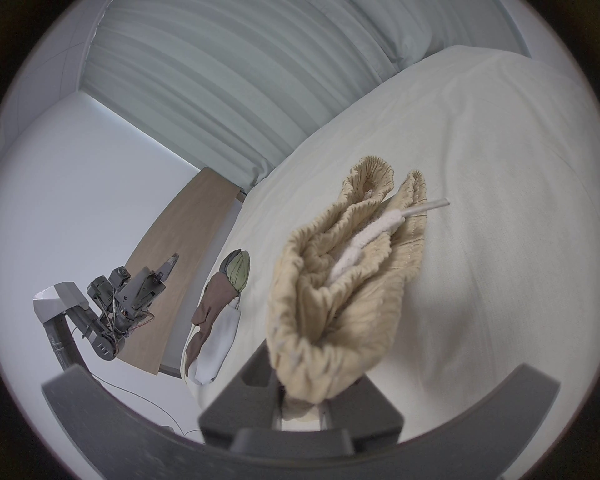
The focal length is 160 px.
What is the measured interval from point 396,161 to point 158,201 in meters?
1.375

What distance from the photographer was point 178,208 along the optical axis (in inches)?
38.09

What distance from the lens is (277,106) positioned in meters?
0.881

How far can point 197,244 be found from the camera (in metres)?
0.983

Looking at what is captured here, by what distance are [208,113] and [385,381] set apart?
151.8 centimetres

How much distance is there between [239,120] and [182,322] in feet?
4.460

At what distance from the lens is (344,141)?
1.719 ft

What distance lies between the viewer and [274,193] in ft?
2.623

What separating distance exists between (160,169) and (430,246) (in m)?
1.633

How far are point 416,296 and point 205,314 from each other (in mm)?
612

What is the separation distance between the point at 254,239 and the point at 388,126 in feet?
1.993

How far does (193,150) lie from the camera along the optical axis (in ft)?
3.580

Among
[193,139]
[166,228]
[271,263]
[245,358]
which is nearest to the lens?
[245,358]

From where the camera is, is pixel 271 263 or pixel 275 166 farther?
pixel 275 166

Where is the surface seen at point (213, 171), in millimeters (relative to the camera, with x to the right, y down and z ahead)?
(-761, -611, 1271)

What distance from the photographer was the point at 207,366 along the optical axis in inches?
13.74

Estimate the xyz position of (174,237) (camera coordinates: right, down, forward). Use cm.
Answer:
(-80.2, -2.2, 88.4)

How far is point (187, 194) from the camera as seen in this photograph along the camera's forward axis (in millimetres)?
1055

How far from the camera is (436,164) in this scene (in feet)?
0.657

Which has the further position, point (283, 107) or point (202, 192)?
point (202, 192)

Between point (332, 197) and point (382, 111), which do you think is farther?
point (382, 111)

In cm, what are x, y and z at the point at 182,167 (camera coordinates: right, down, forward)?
(-101.2, -63.0, 114.6)

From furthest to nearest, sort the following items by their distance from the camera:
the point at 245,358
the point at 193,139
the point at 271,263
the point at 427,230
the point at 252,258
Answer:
the point at 193,139 → the point at 252,258 → the point at 271,263 → the point at 245,358 → the point at 427,230
